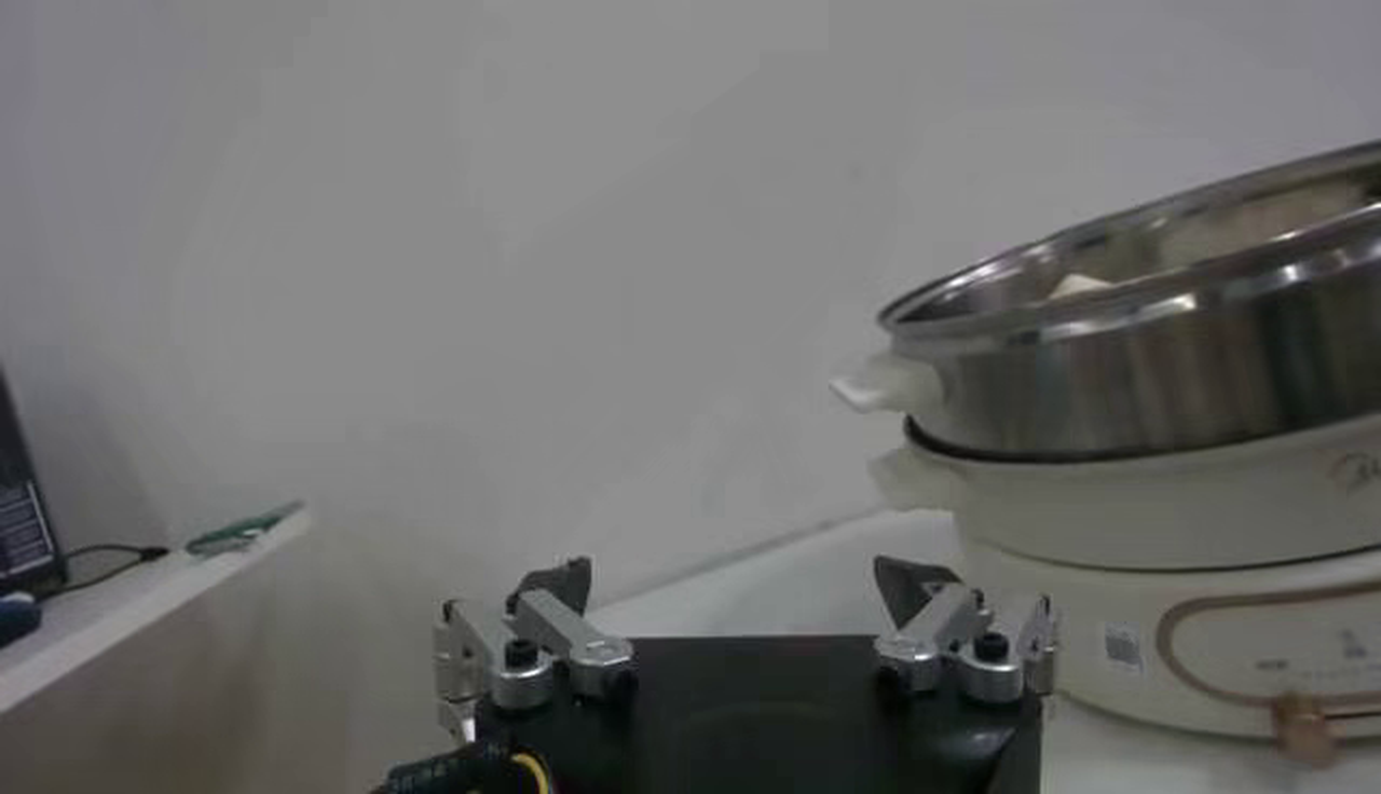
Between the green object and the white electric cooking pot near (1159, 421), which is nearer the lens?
The white electric cooking pot.

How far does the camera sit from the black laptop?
64.5cm.

